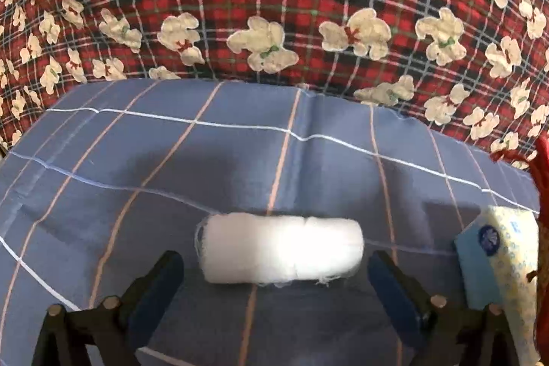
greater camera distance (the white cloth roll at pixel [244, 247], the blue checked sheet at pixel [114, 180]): blue checked sheet
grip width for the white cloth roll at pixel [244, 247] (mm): 33
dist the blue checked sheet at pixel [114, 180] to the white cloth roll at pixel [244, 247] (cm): 12.4
